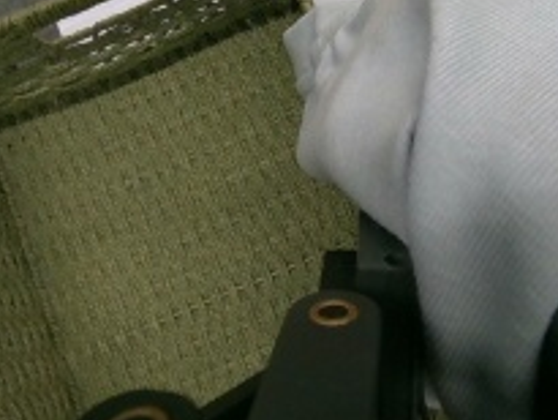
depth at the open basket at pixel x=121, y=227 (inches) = 17.5
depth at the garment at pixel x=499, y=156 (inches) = 2.8
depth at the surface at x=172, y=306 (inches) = 17.1
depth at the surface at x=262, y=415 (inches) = 2.3
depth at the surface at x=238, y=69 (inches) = 17.0
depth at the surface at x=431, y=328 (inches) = 3.1
